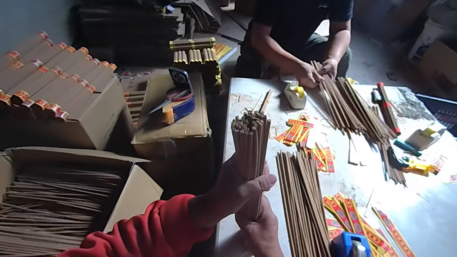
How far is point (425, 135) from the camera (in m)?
0.667
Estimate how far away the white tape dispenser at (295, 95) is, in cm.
83.2
